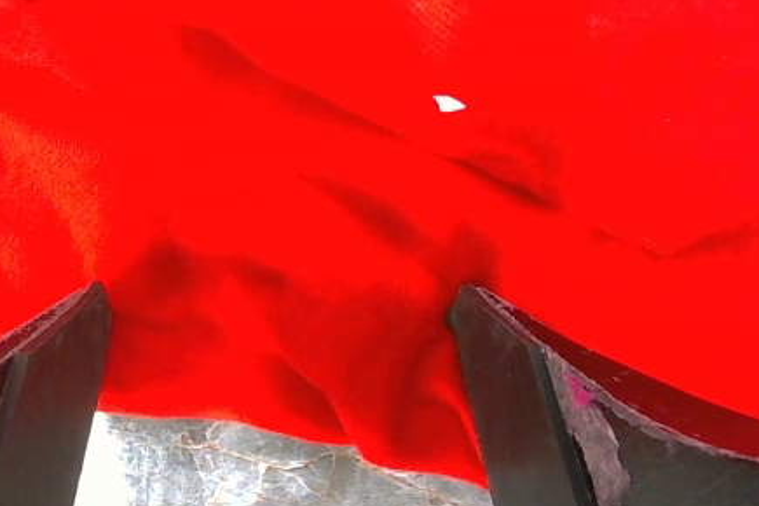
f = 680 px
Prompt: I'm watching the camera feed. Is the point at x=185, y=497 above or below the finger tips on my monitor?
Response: Below.

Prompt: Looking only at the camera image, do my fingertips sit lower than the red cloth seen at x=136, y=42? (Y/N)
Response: Y.

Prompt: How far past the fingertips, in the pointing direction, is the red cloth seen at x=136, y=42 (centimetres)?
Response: 3.8 cm forward.

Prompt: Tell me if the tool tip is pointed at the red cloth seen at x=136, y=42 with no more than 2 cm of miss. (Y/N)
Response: N

